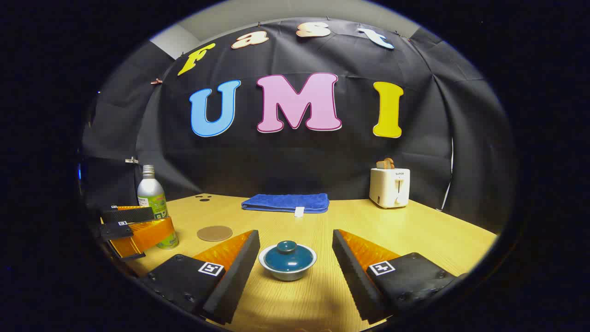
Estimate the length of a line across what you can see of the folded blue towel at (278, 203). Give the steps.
True span ≈ 37.9 cm
Edges: (241, 204), (329, 203)
Span in pixels = sqrt((329 - 241)^2 + (204 - 203)^2) = 88 px
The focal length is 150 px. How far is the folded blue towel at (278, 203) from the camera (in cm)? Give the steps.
Depth = focal length * true span / span in pixels = 150 * 37.9 / 88 = 64.6 cm
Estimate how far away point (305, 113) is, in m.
0.633
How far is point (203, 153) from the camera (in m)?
0.736
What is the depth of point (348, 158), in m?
0.672
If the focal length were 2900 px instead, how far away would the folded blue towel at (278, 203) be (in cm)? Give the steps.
Depth = focal length * true span / span in pixels = 2900 * 37.9 / 88 = 1249.0 cm
